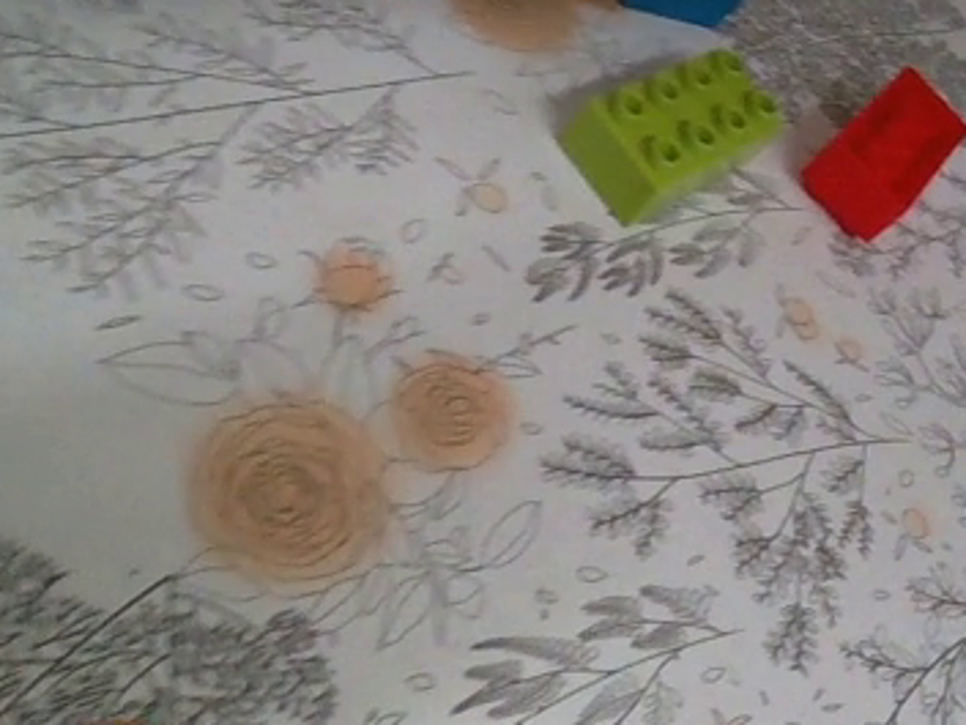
Which is it in the photo: is the loose green brick at (666, 132) to the left or to the right of the loose red brick at (888, 151)?
=> left
Does the loose green brick at (666, 132) measure wider than 0.062 metres? Write 1 for yes and 0 for no.
=> 0
Compared with 0.07 metres, is the loose red brick at (888, 151) narrower? Write 1 for yes and 0 for no.
=> 1
